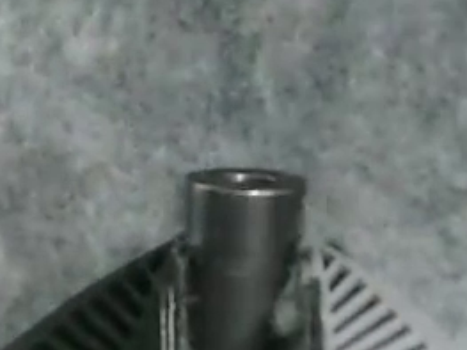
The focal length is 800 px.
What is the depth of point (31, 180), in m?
0.14
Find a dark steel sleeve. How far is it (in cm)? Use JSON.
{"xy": [240, 210], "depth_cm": 11.2}
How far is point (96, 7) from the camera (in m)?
0.13
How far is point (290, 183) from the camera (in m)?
0.12
